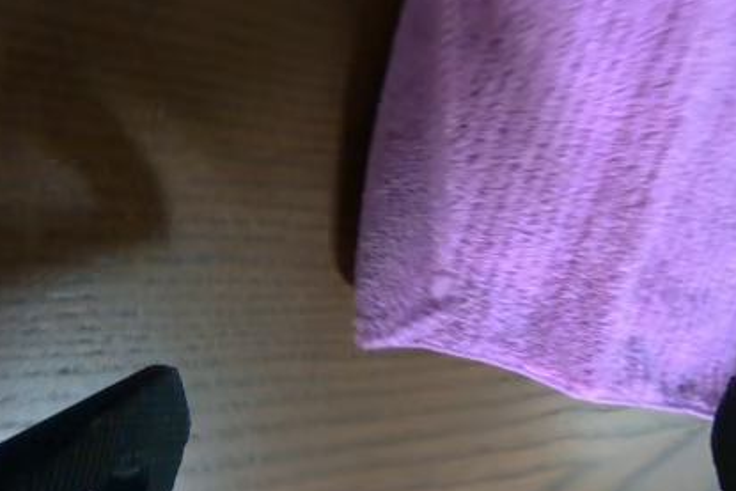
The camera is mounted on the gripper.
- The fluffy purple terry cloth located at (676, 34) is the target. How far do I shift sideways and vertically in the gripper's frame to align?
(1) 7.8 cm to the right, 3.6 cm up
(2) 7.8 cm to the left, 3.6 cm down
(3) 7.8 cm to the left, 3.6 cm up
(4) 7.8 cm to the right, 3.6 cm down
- 1
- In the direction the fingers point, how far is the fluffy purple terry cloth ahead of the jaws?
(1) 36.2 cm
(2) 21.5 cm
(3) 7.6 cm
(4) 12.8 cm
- 4
